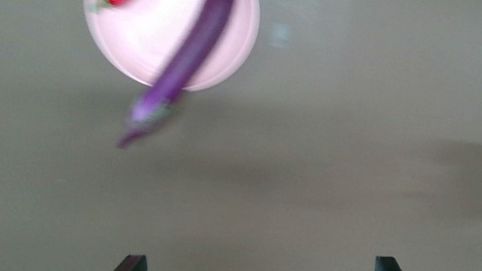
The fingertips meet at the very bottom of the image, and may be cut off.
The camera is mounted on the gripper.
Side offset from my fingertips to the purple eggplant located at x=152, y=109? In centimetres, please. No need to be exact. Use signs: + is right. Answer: -15
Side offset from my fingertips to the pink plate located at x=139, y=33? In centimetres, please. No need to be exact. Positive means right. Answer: -18
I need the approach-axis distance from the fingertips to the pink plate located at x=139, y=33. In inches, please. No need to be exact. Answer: 13
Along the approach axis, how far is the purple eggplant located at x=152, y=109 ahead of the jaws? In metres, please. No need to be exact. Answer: 0.29
